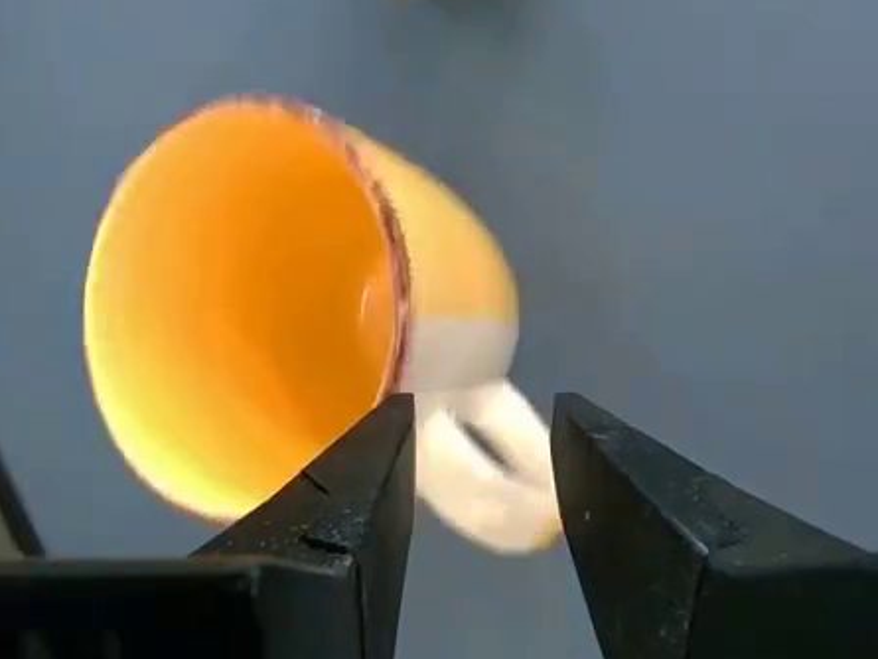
To carry something from the mug @ <302, 281> over to the handle @ <490, 498>, which direction in the camera image does the arm travel, left or right?
right
In a horizontally flipped copy of this photo, which side would the mug @ <302, 281> be on compared with the handle @ <490, 498>, right or left?
right
In top-left-origin pixel coordinates, is the y of the mug @ <302, 281> minus the y of the handle @ <490, 498> positive or negative?
negative
